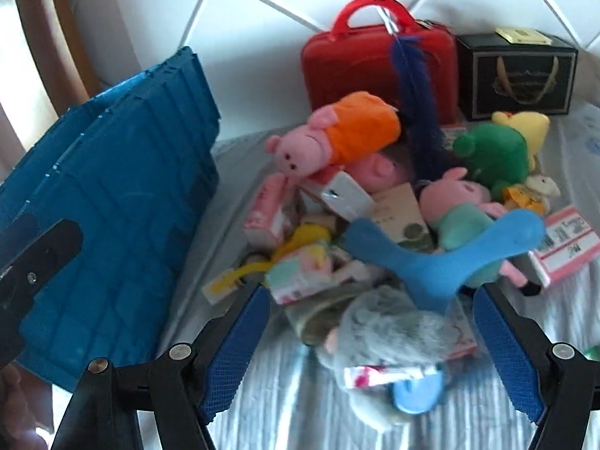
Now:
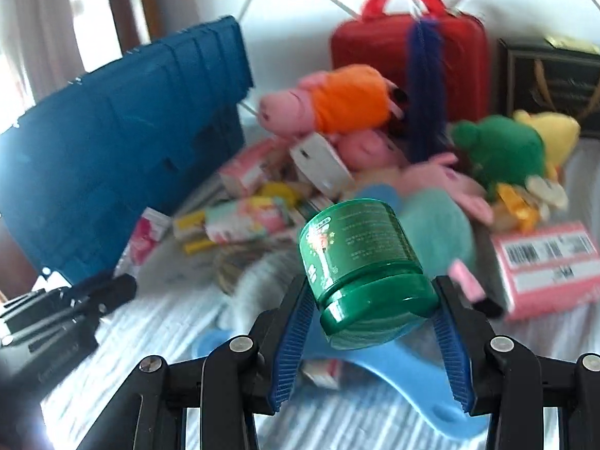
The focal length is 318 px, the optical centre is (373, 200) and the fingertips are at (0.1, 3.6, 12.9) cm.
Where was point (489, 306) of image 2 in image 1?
[532, 287]
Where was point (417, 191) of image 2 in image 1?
[451, 209]
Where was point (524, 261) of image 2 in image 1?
[547, 249]
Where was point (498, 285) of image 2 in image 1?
[530, 269]
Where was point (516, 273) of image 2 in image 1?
[544, 259]
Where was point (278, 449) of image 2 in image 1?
[430, 449]
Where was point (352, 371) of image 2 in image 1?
[452, 367]
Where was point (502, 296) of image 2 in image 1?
[538, 277]
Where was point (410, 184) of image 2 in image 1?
[437, 201]
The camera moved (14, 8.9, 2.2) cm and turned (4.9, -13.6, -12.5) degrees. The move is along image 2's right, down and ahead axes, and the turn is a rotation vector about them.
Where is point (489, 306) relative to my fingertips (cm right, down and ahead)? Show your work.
In image 1: (532, 287)
Lens distortion: too large to triangulate
Depth ≈ 27.1 cm
Right of the camera ≈ 10.8 cm
Down from the camera ≈ 9.9 cm
Offset = (right, down, depth) - fingertips = (10.8, 9.9, 27.1) - (0.1, 3.6, 12.9) = (10.7, 6.3, 14.2) cm
Would closing now pinch that exact spot? no
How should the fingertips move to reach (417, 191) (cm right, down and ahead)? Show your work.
In image 1: (451, 209)
Lens distortion: small
With the camera's turn undone = (451, 209) rotated by (-4.9, 13.6, 12.5) degrees = (531, 266)
Disparity in x = 531 - 417 = 114 px
Pixels from centre = 531 - 373 = 158 px
Depth = (focal length · move right - pixels from centre · move ahead) / disparity = (318 · 14 - 158 · 2.2) / 114 = (4452 - 347.6) / 114 = 4104.4 / 114 = 36.0 cm
Right of the camera = (x - centre x) · depth / focal length = (417 - 373) · 36.0 / 318 = 5.0 cm
Down from the camera = (y - centre y) · depth / focal length = (191 - 200) · 36.0 / 318 = -1.0 cm
Offset = (right, down, depth) - fingertips = (5.0, -1.0, 36.0) - (0.1, 3.6, 12.9) = (4.9, -4.6, 23.1) cm
Would closing now pinch that exact spot? no
